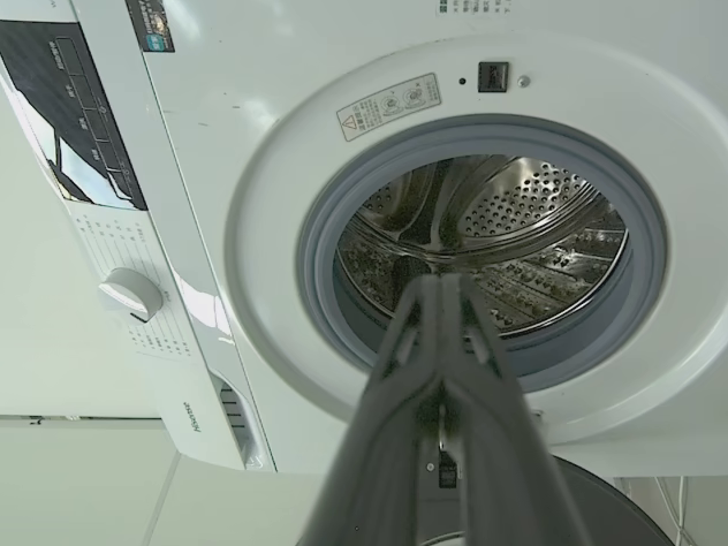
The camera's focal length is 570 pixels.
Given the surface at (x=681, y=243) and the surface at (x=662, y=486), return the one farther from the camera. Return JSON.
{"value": "surface at (x=662, y=486)"}
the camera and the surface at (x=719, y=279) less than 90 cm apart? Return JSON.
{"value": true}
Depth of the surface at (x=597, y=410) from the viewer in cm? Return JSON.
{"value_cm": 63.9}
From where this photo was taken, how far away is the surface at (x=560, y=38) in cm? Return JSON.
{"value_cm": 37.3}
